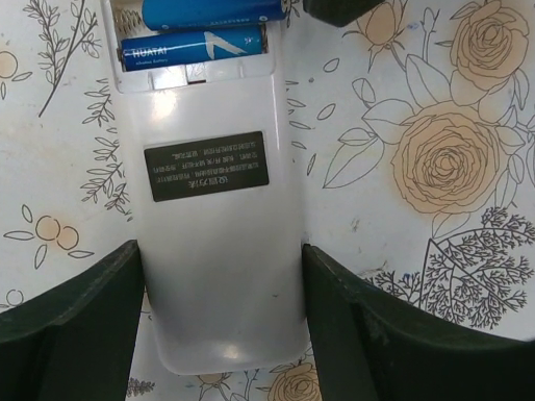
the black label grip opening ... 1.7cm.
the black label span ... 3.7cm.
